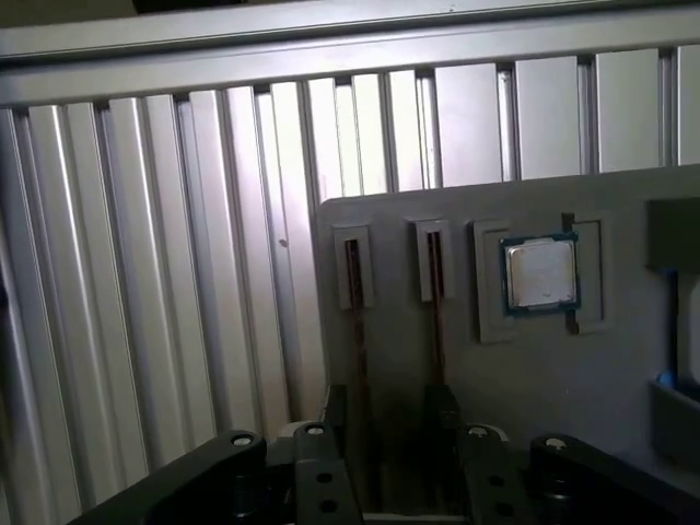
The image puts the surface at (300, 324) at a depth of two hundred twenty-two millimetres.
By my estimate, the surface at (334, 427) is one hundred seventeen millimetres from the camera.
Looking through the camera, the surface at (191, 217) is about two hundred eighteen millimetres away.
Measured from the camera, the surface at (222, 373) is two hundred twenty-six millimetres away.
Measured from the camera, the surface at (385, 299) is two hundred twelve millimetres away.
